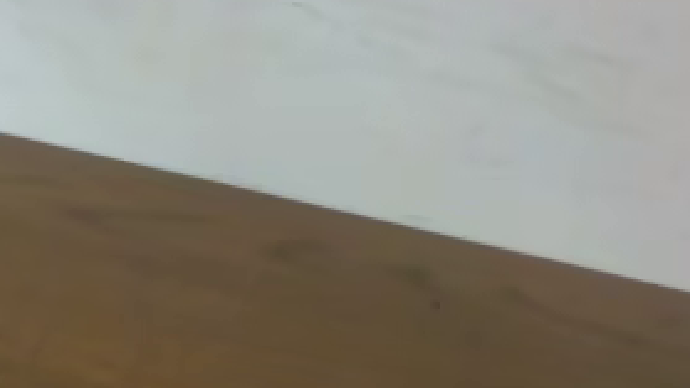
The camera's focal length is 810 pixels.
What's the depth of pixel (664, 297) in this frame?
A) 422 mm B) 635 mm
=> B
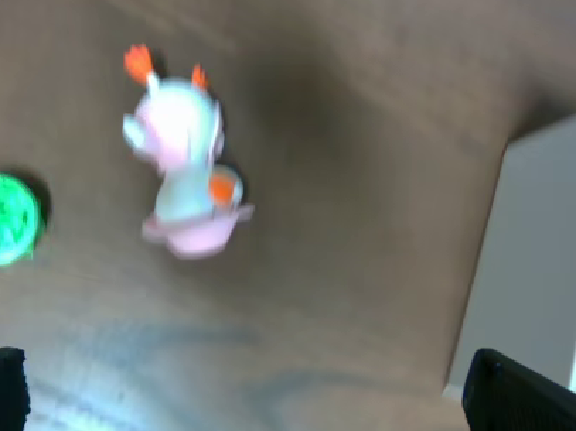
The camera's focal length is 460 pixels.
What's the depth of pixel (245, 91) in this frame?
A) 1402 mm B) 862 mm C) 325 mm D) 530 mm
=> C
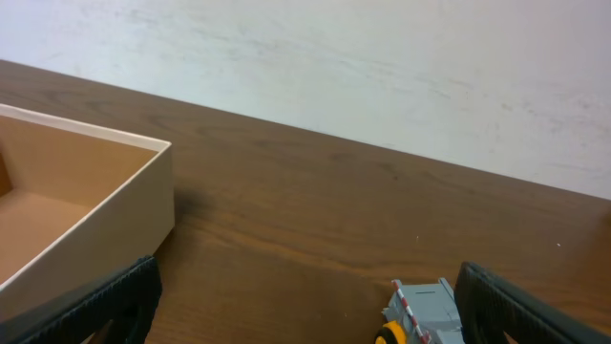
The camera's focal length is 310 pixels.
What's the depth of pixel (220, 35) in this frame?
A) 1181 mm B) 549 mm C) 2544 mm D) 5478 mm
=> B
